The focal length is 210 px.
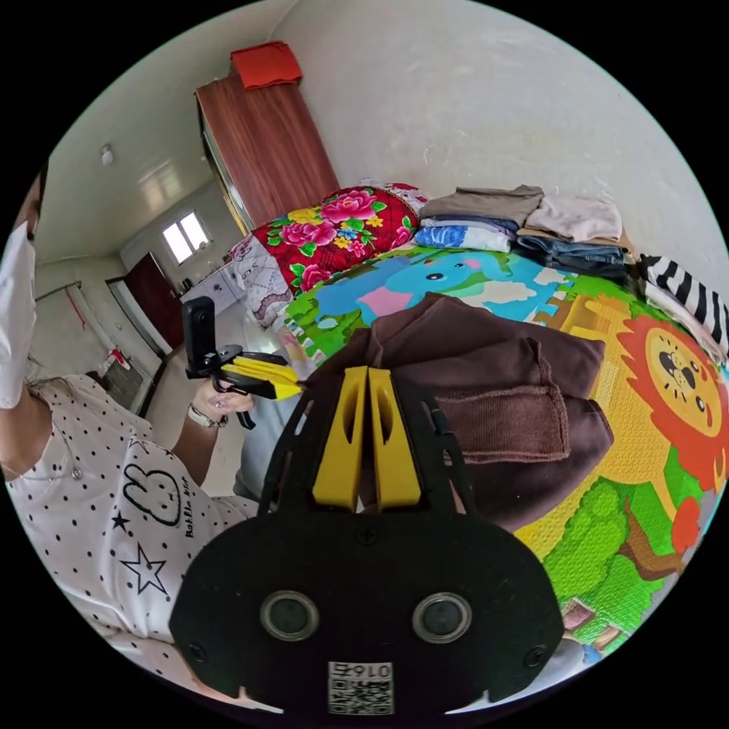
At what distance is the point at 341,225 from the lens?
2.853ft

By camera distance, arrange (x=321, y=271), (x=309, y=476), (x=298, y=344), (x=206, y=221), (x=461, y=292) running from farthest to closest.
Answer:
(x=206, y=221), (x=321, y=271), (x=298, y=344), (x=461, y=292), (x=309, y=476)

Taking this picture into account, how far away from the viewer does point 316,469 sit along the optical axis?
6.6 cm

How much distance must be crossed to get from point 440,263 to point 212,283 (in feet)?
15.501

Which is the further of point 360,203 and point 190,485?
point 360,203

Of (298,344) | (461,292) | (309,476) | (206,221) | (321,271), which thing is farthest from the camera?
(206,221)

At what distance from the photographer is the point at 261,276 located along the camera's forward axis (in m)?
0.743

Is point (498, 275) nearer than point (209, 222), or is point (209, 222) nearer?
point (498, 275)

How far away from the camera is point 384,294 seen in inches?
23.12

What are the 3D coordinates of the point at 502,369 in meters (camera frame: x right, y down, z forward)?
(0.139, 0.000, 0.191)

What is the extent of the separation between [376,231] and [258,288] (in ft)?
1.907

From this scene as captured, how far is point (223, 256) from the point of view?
12.060 feet

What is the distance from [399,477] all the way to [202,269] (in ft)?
17.898

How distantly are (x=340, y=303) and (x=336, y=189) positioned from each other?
1.494m

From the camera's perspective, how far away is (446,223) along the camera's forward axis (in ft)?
2.292

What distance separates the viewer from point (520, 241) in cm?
48.9

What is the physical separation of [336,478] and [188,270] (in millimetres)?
5505

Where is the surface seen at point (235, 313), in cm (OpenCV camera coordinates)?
(-257.7, -111.4, 367.4)

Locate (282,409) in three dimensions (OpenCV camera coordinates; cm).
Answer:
(-19.8, 9.5, 48.2)

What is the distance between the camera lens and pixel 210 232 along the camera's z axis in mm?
3319

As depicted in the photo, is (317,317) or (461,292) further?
(317,317)

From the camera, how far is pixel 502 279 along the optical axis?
46.4 cm

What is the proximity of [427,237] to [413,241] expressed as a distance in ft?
0.401
